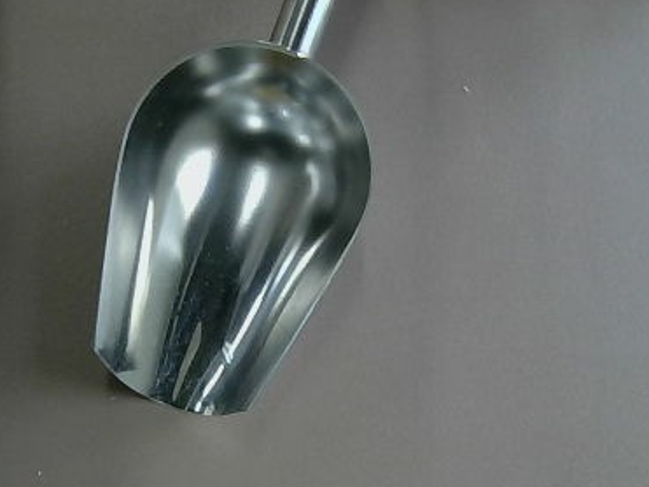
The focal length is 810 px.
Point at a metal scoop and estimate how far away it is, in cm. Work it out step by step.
Location: (231, 258)
Endpoints: (120, 142), (369, 183)
Apparent size = √((369 - 120)² + (183 - 142)²) = 252 px
Physical size ≈ 9.6 cm
Distance from the camera = focal length × physical size / apparent size = 810 × 9.6 / 252 = 30.9 cm
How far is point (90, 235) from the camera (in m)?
0.346
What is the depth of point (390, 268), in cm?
34.9
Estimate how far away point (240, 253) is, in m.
0.324
